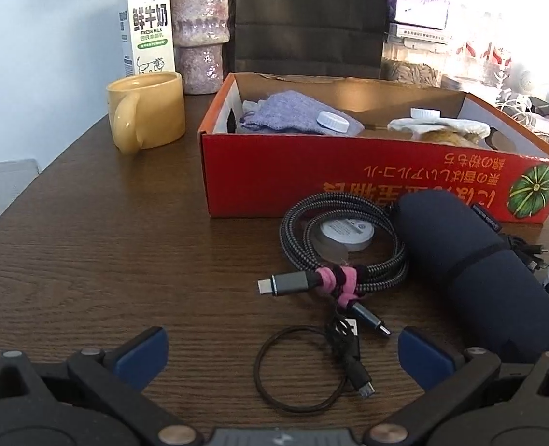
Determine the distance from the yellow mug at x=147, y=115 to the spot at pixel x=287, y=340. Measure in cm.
30.5 centimeters

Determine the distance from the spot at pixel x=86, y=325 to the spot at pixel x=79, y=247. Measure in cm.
8.3 centimeters

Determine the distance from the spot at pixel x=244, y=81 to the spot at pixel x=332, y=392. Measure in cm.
37.9 centimeters

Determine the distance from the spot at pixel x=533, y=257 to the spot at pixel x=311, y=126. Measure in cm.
21.4 centimeters

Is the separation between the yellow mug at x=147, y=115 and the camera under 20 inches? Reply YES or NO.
YES

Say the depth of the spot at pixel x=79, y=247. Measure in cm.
25.2 centimeters

